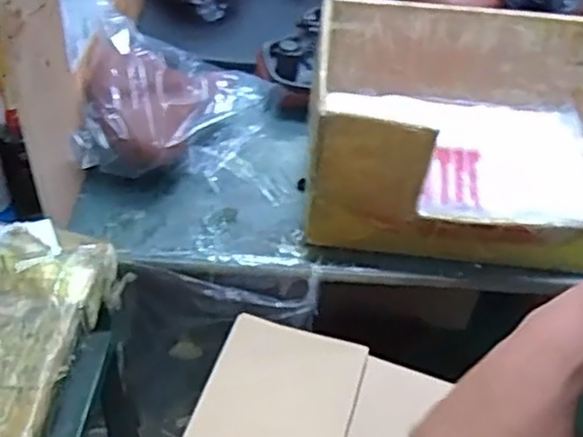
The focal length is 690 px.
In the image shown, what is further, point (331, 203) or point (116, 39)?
point (116, 39)

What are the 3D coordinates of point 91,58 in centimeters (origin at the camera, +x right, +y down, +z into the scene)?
(-28.1, -22.4, 94.0)

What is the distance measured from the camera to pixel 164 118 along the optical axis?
38.07 inches

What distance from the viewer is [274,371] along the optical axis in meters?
0.722

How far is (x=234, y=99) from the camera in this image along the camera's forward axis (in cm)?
101.5

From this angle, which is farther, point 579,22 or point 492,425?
point 579,22

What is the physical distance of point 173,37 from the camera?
46.29 inches

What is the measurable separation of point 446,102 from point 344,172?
34.3 cm

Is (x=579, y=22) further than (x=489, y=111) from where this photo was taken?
No

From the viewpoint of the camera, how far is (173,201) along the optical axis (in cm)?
99.6

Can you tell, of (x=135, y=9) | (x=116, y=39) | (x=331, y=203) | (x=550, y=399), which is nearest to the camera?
(x=550, y=399)

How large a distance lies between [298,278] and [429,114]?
34.5 cm

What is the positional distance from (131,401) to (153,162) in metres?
0.435

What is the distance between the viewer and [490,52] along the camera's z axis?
1036 millimetres

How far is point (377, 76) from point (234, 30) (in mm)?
341

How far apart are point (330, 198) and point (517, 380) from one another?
0.465 meters

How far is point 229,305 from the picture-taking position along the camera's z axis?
3.122ft

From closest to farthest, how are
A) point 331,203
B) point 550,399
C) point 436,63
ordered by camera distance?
point 550,399
point 331,203
point 436,63

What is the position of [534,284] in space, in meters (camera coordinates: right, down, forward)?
(0.321, 0.085, 0.950)

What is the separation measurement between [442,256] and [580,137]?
0.309m

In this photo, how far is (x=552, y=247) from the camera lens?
92.3 cm

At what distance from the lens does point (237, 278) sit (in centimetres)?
94.2

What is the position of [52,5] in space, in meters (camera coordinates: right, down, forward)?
(-0.293, -0.261, 0.815)
